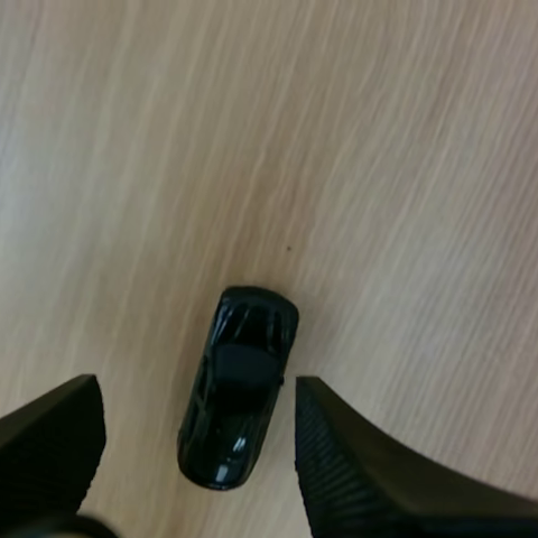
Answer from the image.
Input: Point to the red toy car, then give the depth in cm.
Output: I don't see the red toy car anywhere in the frame.
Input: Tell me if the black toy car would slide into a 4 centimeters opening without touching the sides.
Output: yep
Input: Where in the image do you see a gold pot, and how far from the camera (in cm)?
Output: This photo doesn't show any gold pot.
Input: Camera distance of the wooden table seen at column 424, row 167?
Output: ~14.4 centimeters
